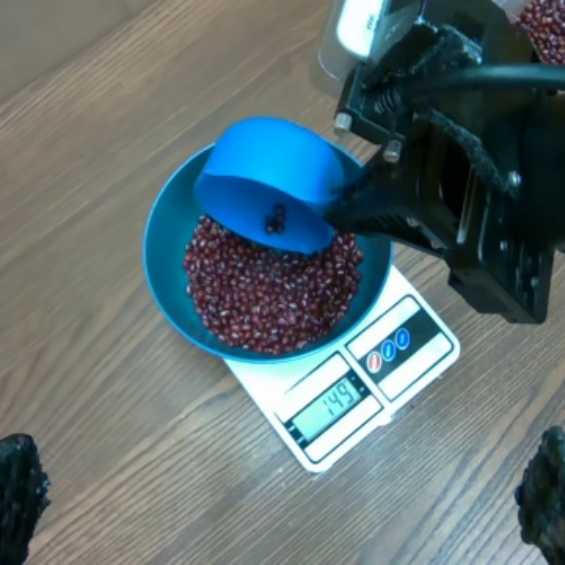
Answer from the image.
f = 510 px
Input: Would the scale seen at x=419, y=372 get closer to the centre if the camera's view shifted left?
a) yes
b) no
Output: b)
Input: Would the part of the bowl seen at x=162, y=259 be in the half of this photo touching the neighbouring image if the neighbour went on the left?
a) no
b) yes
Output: b)
